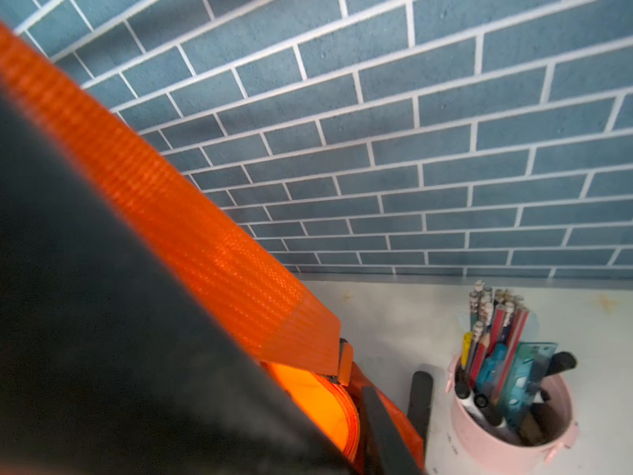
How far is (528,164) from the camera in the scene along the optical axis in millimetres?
327

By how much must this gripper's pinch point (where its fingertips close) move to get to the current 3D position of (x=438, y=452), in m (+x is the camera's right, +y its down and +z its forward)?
(0.145, 0.187, 0.217)

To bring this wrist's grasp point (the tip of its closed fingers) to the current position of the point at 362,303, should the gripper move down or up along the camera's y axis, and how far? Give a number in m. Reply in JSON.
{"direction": "down", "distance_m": 0.063}

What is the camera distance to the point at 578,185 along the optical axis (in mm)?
326

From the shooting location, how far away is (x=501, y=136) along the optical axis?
1.038 feet

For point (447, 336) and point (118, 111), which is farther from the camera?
point (118, 111)

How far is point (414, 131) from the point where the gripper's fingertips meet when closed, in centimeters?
33.1

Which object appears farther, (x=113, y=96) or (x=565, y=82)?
(x=113, y=96)

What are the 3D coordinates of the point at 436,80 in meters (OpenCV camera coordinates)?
(0.135, -0.163, 0.300)

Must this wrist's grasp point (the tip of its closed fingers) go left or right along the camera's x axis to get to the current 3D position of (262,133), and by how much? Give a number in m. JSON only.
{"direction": "left", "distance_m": 0.083}

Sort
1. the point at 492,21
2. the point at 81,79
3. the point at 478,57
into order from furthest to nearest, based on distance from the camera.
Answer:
the point at 81,79, the point at 478,57, the point at 492,21

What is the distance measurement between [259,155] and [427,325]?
1.231 ft

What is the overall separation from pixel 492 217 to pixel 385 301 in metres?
0.213

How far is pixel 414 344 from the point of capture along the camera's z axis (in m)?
0.414

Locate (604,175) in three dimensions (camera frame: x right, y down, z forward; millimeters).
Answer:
(341, -68, 312)

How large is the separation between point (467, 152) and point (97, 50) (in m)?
0.532

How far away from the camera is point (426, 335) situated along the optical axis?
41.9 cm

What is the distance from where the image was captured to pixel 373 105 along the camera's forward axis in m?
0.339

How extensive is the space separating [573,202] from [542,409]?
0.243 meters

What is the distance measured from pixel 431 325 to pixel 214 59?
1.577 ft

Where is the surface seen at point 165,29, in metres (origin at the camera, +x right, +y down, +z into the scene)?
(-0.192, -0.247, 0.350)

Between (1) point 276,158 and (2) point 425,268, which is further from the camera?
(2) point 425,268

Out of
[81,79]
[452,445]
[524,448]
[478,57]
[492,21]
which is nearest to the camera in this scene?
[524,448]

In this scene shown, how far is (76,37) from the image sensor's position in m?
0.390

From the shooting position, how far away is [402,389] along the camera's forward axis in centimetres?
37.5

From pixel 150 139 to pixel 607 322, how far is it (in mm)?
753

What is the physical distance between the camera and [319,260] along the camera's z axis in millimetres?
578
